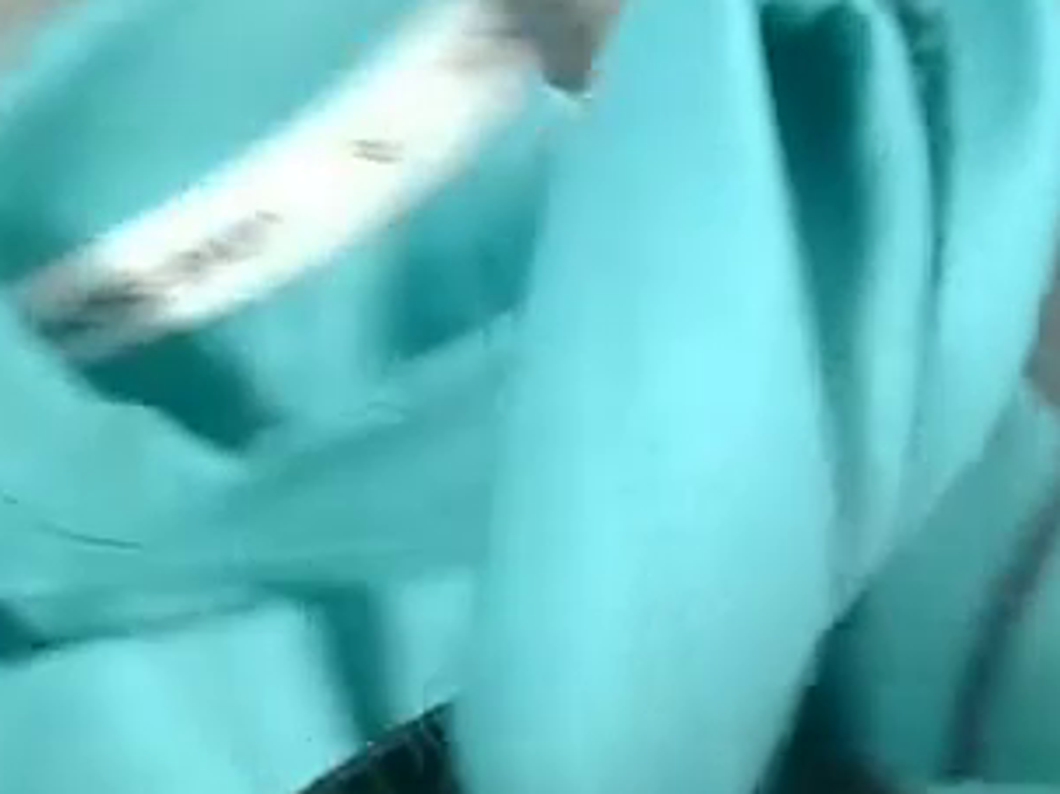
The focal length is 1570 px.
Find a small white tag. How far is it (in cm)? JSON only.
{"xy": [418, 110], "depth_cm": 15.4}
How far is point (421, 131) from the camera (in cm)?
15.5
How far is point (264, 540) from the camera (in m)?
0.155
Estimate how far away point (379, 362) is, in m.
0.157
